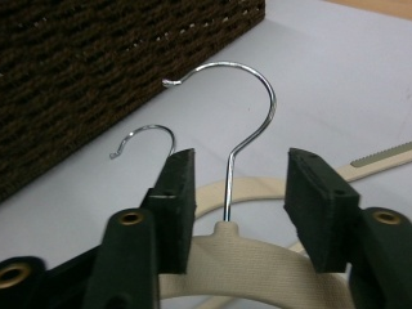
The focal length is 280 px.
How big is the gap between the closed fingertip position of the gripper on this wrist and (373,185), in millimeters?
105

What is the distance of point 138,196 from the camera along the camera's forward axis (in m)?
0.198

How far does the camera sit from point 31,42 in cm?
17.4

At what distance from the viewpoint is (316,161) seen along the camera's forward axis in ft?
0.295

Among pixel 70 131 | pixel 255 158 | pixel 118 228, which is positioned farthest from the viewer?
pixel 70 131

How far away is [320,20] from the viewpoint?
0.927 feet

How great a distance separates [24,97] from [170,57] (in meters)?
0.115

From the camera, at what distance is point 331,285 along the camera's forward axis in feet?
0.249

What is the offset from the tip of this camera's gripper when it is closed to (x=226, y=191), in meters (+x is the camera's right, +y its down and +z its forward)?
(-0.002, 0.016, 0.058)

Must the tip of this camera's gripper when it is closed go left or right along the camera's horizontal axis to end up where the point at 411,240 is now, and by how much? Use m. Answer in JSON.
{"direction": "right", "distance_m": 0.030}

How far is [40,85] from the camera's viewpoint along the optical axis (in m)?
0.190

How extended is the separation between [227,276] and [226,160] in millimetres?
125

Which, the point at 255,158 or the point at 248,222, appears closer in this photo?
the point at 248,222

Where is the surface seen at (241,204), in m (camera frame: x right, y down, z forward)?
(0.023, 0.032, 0.178)

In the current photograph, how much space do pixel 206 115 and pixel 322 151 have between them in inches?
3.77

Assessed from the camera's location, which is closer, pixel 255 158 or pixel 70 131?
pixel 255 158

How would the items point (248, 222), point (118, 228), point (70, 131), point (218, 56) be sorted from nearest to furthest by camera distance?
point (118, 228), point (248, 222), point (70, 131), point (218, 56)

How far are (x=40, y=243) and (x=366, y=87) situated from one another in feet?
0.869

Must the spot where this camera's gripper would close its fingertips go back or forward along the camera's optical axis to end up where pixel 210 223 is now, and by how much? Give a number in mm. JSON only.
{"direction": "forward", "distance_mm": 63}

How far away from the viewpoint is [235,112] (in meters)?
0.228

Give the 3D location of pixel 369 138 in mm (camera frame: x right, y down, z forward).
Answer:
(112, -11, 186)

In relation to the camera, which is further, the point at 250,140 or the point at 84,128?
the point at 84,128

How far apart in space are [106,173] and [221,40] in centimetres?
16.4

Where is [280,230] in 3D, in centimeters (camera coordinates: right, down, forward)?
(4.4, 4.4, 16.2)

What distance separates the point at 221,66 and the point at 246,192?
13.9 centimetres

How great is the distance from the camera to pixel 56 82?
0.195 m

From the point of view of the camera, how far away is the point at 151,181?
204 mm
